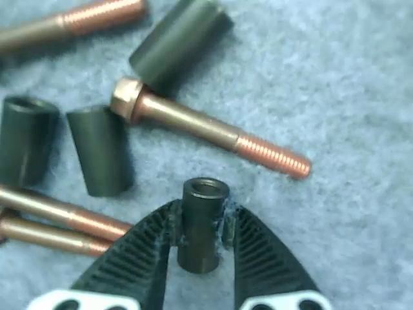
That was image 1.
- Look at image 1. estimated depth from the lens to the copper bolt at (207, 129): 10 centimeters.
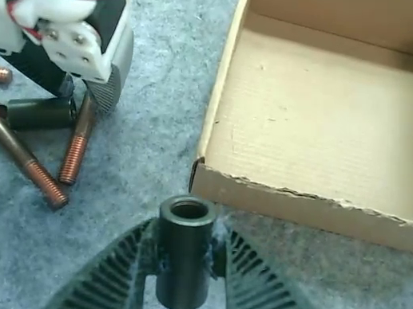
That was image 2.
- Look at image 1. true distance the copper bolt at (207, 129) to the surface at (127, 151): 4 centimeters.
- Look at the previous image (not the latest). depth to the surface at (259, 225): 11 centimeters.
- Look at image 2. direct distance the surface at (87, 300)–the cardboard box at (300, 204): 12 centimeters.
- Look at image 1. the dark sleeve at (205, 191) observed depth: 11 centimeters.
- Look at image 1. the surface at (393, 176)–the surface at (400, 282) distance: 5 centimeters.
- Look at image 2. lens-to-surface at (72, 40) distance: 14 centimeters.
